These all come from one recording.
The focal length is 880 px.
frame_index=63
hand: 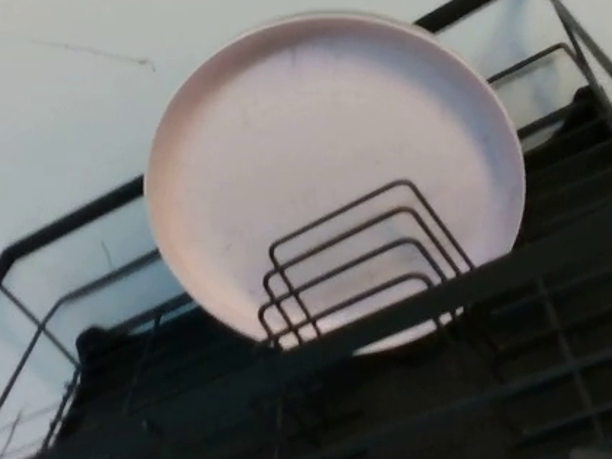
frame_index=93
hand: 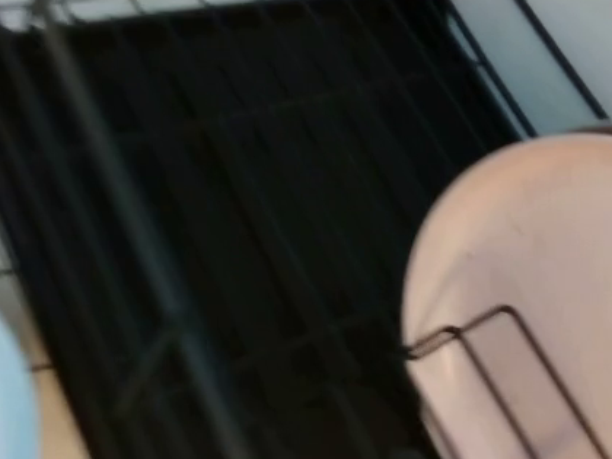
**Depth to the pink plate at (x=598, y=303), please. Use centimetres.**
From the lens, the pink plate at (x=598, y=303) is about 37.4 cm away.

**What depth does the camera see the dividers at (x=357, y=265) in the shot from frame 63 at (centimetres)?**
From where the picture was taken, the dividers at (x=357, y=265) in the shot from frame 63 is about 49.6 cm away.

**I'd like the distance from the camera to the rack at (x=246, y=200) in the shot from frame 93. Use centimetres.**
The rack at (x=246, y=200) in the shot from frame 93 is at a depth of 44.6 cm.

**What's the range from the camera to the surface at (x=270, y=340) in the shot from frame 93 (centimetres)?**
The distance between the lens and the surface at (x=270, y=340) in the shot from frame 93 is 41.4 cm.

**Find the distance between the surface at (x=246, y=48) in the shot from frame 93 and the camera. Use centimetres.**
Measured from the camera, the surface at (x=246, y=48) in the shot from frame 93 is 49.2 cm away.

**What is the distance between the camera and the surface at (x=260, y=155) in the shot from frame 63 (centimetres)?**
Seen from the camera, the surface at (x=260, y=155) in the shot from frame 63 lies at a depth of 48.4 cm.

